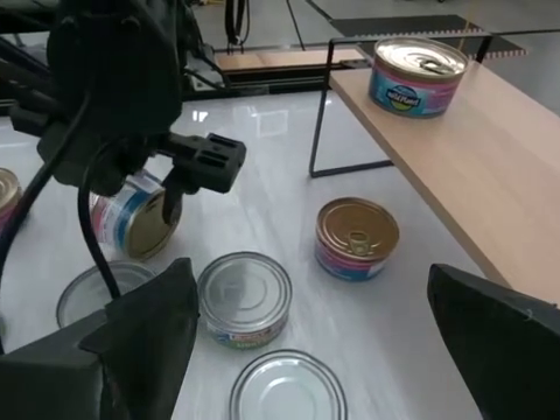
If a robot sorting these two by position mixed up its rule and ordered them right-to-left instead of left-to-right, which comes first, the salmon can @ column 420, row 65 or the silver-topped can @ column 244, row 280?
The salmon can

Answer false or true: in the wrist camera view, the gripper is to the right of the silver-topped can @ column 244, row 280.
True

